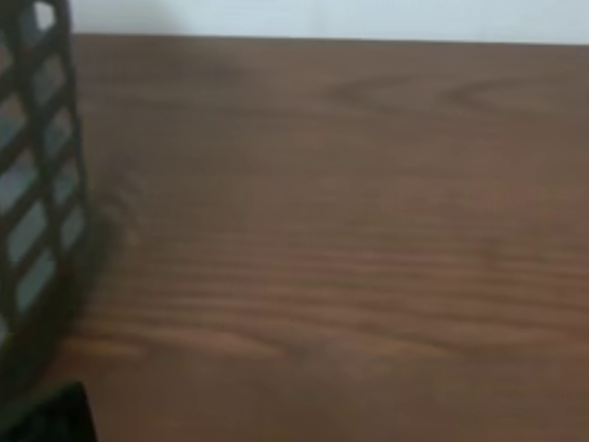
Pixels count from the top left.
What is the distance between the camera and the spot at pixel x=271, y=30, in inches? 23 inches
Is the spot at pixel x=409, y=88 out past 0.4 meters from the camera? yes
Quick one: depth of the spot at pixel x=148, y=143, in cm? 48 centimeters
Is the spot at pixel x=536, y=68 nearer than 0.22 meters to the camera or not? no
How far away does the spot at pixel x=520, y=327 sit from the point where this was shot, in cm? 33 centimeters
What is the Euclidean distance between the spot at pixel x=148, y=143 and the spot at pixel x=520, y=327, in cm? 26 centimeters
